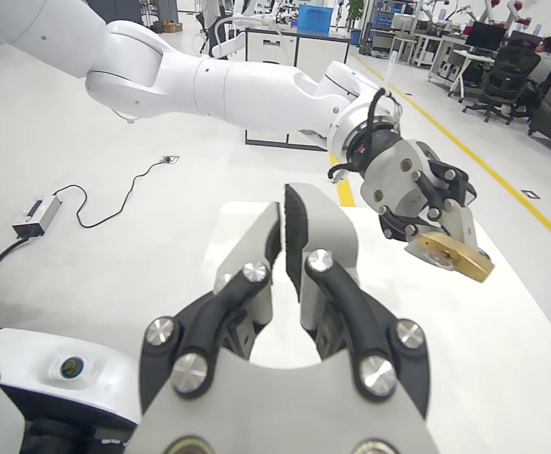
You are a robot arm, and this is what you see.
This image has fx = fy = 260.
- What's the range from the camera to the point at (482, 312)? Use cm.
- approximately 42 centimetres
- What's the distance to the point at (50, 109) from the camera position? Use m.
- approximately 2.59 metres
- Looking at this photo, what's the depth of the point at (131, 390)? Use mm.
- approximately 574 millimetres
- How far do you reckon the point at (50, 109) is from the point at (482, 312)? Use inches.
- approximately 154 inches
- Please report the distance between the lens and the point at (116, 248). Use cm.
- approximately 134 centimetres
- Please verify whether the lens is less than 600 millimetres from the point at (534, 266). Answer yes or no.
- no
